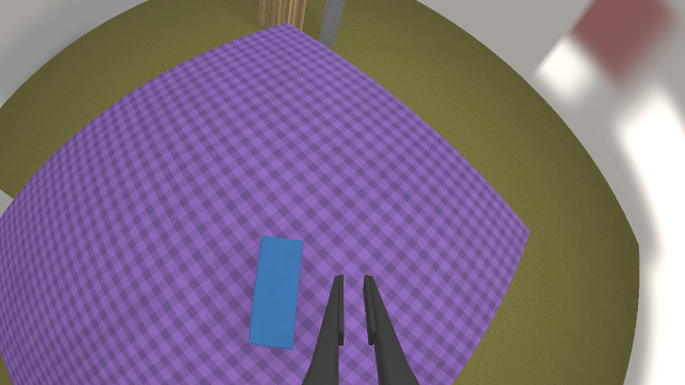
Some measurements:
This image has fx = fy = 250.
[request] In terms of depth, which comes first from the camera: the block seen at <275, 293> or point <473, 321>?
[reply] The block seen at <275, 293>
[request] Guess how far point <353, 234> is from the lens. Give it in centimeters. Round it. Don't use digits.
[reply] Thirty-two centimetres
[request] Point <336, 215>: less than 20 centimetres from camera?
[reply] No
[request] Is the separation between point <409, 335> and the camera under 10 centimetres?
[reply] No
[request] I want to know how far point <306, 121> is from the camera. Give it in centimeters. Round it. Don't use digits.
[reply] Thirty-nine centimetres
[request] How much distance separates the camera from point <203, 356>? Give it in centimeters. Round it. Don't use digits.
[reply] Twenty-one centimetres
[request] How far into the scene is point <287, 20>, counting from the camera? Give it in centimeters. Round it. Don't use digits.
[reply] One hundred eighty-three centimetres
